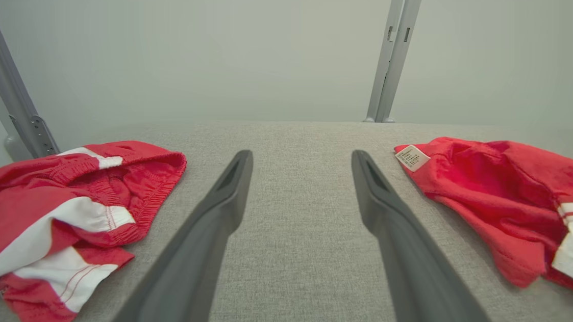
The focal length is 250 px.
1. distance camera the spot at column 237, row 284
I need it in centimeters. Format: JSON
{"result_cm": 19.5}
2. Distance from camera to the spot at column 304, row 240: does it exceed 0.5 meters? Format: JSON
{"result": false}
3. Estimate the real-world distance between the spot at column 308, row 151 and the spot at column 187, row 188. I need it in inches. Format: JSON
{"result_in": 6.4}
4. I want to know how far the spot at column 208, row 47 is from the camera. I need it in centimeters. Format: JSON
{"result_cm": 60.8}
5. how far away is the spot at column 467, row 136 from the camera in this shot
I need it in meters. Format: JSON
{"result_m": 0.406}
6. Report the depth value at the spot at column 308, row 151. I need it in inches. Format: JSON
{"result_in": 13.5}
